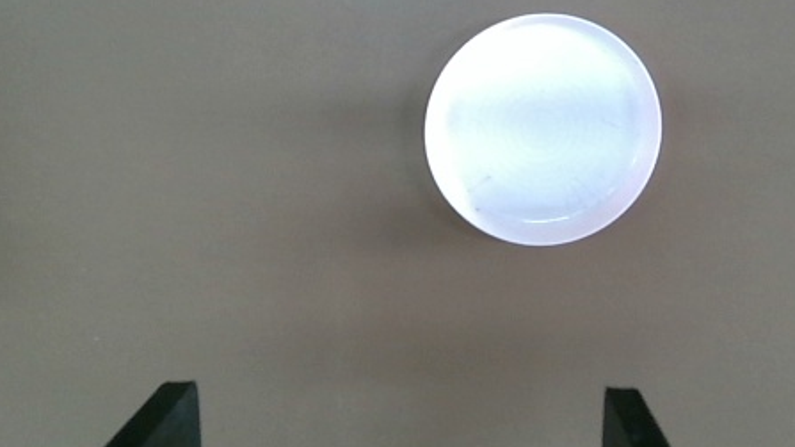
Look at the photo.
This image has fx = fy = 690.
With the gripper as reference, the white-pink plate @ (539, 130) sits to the right.
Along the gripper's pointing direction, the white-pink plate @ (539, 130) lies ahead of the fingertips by 0.39 metres.
